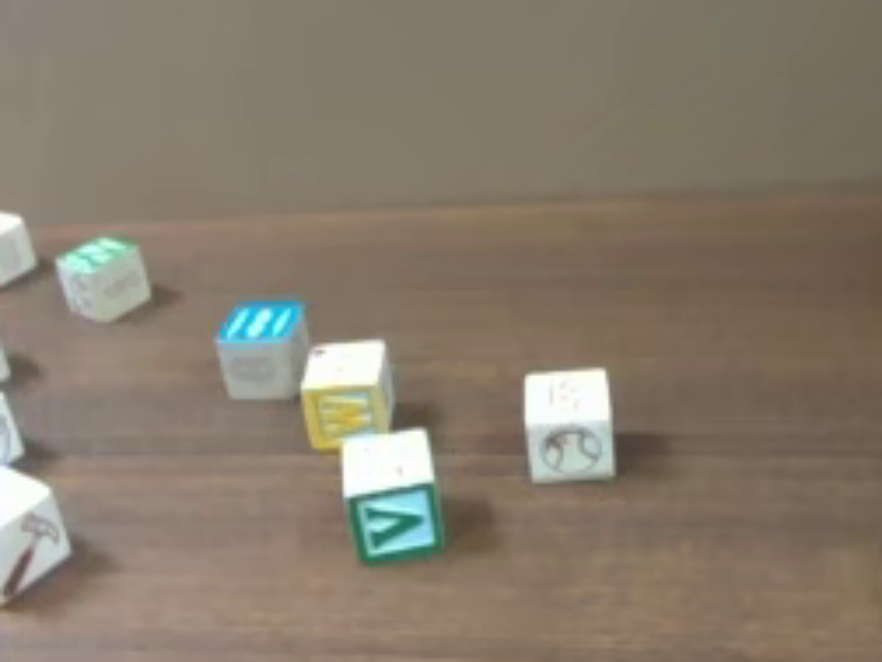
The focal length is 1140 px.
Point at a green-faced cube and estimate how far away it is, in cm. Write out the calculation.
Location: (390, 495)
Endpoints: (380, 436), (403, 557)
Size in the image = sqrt((403 - 380)^2 + (557 - 436)^2) = 123 px
Actual size ≈ 4.0 cm
Distance = focal length * actual size / size in the image = 1140 * 4.0 / 123 = 37.1 cm
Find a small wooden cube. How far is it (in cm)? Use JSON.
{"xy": [1, 534], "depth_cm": 36.8}
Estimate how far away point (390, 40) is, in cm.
60.2
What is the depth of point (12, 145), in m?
0.650
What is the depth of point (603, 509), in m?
0.391
